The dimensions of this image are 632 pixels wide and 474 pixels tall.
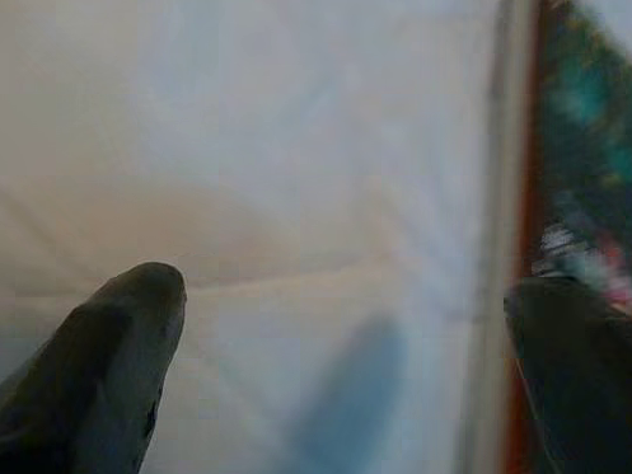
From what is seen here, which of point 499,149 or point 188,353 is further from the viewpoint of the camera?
point 499,149

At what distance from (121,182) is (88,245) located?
0.016m

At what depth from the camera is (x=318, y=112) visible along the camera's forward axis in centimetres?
14.3

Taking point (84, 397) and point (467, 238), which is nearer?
point (84, 397)

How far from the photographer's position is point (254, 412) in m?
0.120

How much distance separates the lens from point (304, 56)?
14.4cm

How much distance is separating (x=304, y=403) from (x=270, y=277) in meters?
0.032

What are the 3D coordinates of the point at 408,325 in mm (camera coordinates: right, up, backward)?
(26, -25, -145)

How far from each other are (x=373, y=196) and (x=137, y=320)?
3.32 inches

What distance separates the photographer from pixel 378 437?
13.7 centimetres

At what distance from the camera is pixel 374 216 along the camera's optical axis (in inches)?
5.63

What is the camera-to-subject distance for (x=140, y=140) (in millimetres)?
115

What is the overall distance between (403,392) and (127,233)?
0.277 feet

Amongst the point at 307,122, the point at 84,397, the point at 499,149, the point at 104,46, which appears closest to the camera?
the point at 84,397

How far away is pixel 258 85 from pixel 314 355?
0.232 ft

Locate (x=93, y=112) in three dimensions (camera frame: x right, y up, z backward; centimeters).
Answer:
(-4.8, 2.7, -11.0)

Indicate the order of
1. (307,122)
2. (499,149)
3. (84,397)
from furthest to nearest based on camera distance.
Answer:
(499,149), (307,122), (84,397)

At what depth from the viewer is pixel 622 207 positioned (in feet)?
0.645

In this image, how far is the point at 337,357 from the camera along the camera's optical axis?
0.436 ft

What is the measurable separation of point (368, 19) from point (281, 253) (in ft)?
0.267

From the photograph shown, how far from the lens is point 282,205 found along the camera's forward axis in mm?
129

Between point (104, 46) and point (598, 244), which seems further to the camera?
point (598, 244)

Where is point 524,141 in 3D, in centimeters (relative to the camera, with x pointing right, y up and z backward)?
(7.0, 3.2, -17.5)
